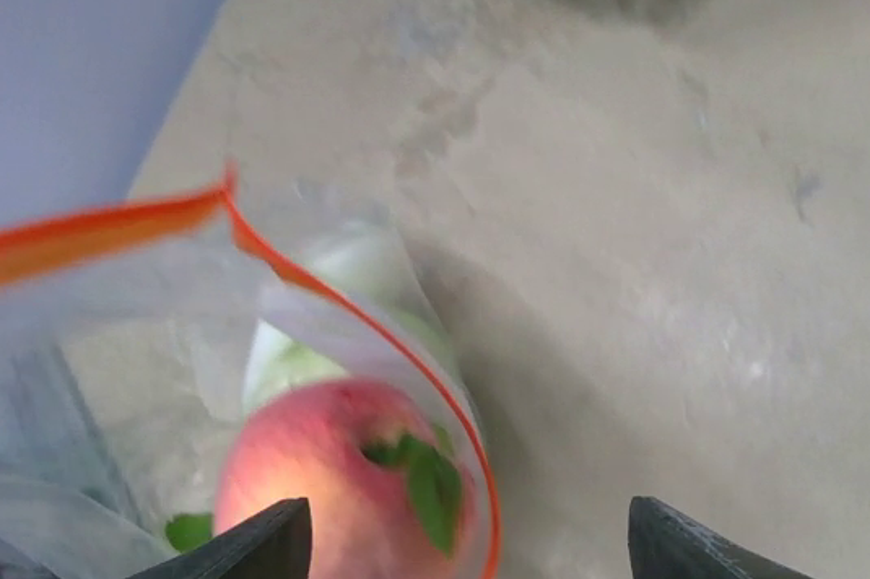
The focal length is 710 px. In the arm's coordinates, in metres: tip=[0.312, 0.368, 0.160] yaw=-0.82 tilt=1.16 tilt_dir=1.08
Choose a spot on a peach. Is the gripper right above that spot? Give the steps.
Peach: pixel (332, 514)
Spot straight below the gripper: (700, 532)
Offset right in the image ≈ -0.042 m
Offset up in the image ≈ 0.001 m
Image right, in the arm's axes = (cos(yaw), sin(yaw)) = (cos(-0.82), sin(-0.82)) = (0.682, -0.731)
Image up, in the arm's axes = (-sin(yaw), cos(yaw)) = (0.731, 0.682)
Move = offset right · image right + offset up · image up = -0.042 · (0.682, -0.731) + 0.001 · (0.731, 0.682) = (-0.028, 0.031) m
Goal = tip + move = (0.312, 0.368) + (-0.028, 0.031) = (0.284, 0.399) m
Length of the move = √((-0.028)² + 0.031²) = 0.042 m
Lined up (within 0.02 m)? 0.042 ≥ 0.02, so no
